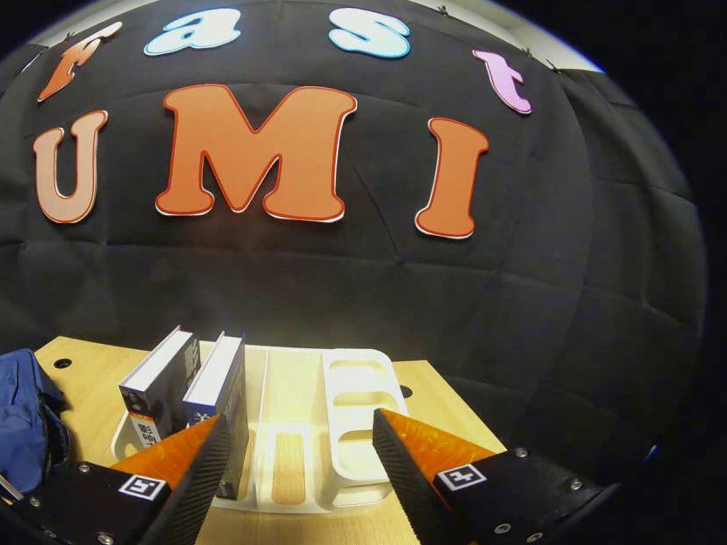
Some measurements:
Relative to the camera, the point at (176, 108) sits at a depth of 35.0 centimeters.
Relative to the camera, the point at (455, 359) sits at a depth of 73.3 centimeters.
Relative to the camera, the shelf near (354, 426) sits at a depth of 27.9 centimeters.
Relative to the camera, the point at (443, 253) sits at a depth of 59.1 centimeters.
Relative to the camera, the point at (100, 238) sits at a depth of 39.6 centimeters.
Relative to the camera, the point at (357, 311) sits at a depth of 60.5 centimeters.
